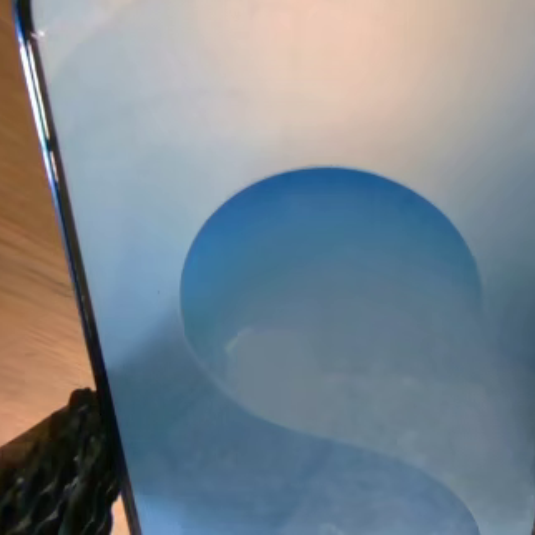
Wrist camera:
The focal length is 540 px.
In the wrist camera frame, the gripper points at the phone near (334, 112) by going up.
